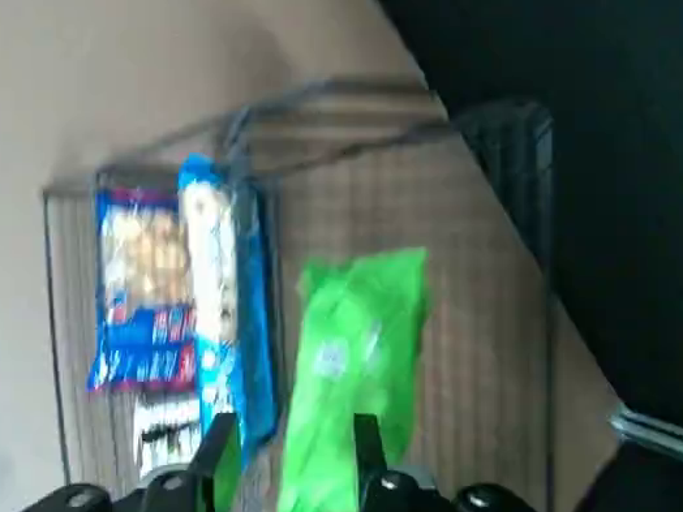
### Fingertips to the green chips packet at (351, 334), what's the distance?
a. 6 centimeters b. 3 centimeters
a

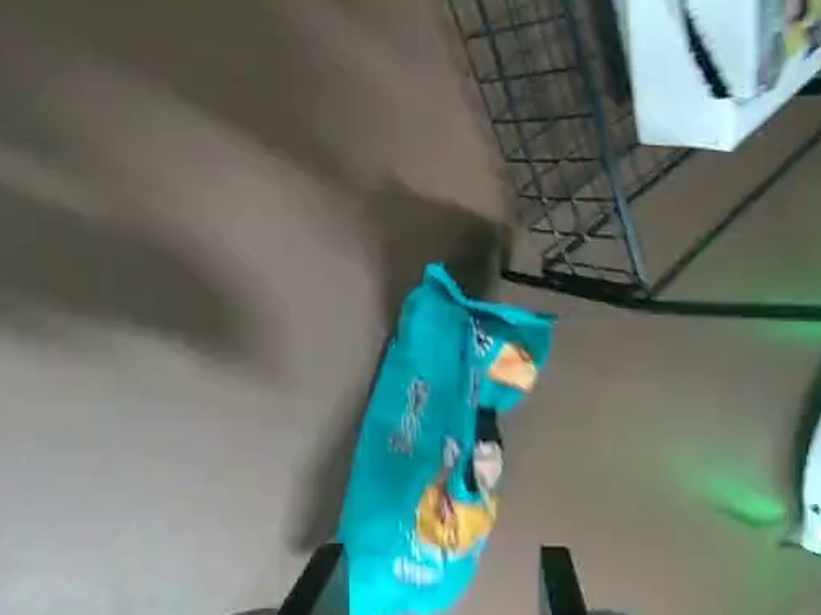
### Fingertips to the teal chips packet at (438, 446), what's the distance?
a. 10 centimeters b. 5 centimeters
b

